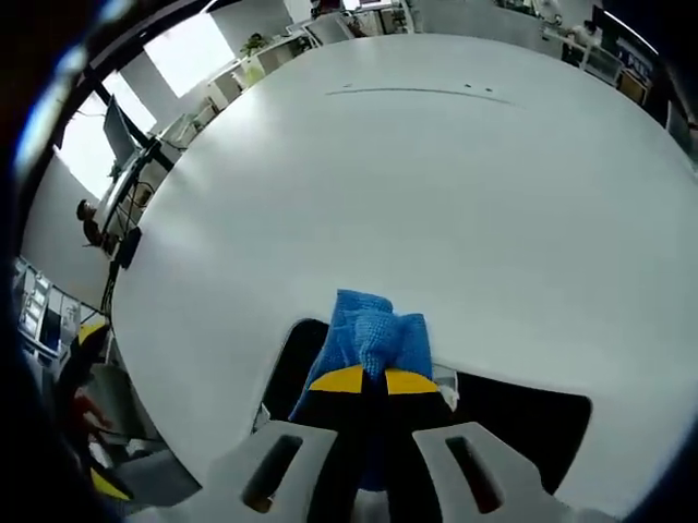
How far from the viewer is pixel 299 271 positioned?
0.572 ft

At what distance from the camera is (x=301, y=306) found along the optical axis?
0.16m

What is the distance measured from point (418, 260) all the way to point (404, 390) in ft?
0.30

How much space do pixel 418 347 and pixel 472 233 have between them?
9.4 cm

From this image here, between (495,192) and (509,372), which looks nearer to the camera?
(509,372)

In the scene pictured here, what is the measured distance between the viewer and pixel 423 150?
197mm

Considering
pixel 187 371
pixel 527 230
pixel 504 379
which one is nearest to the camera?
pixel 504 379

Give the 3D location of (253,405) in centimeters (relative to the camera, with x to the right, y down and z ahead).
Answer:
(-8.2, 10.8, 13.8)

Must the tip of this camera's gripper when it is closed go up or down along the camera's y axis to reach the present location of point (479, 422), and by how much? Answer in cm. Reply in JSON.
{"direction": "down", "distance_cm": 3.8}

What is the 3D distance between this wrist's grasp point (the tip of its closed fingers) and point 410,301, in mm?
42

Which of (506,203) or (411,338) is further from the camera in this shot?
(506,203)

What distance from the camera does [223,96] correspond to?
106.38 inches

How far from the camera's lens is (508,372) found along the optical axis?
0.362ft

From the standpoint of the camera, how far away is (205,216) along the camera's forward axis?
242 millimetres

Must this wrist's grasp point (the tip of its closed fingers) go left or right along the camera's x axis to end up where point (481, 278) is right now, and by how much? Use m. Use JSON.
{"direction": "right", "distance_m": 0.070}

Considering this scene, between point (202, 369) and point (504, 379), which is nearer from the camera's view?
point (504, 379)

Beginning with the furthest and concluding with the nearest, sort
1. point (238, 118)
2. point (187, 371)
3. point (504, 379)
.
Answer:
point (238, 118)
point (187, 371)
point (504, 379)

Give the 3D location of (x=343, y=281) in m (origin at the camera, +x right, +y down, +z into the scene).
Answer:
(-0.013, 0.011, 0.162)

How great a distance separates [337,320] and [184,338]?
183 millimetres

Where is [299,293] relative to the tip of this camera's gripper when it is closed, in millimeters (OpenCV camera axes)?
(-57, -34, 39)

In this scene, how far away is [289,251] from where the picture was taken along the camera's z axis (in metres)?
0.18

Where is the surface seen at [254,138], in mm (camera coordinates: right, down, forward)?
(-165, -197, 290)

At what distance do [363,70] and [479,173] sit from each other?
1.131ft

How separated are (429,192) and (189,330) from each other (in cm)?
26.4

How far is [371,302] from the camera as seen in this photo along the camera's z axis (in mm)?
126

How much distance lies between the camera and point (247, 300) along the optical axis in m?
0.18

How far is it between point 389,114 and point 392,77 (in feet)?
0.45
